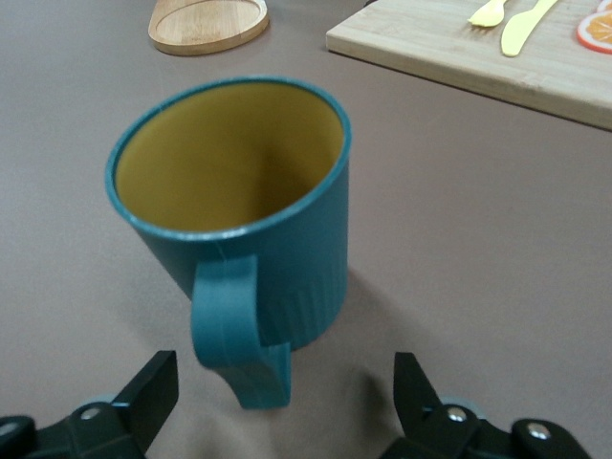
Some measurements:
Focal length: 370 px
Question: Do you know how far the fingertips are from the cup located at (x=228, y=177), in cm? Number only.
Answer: 9.3

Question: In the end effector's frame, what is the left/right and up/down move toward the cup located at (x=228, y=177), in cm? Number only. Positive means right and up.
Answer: [-2.7, 8.7]

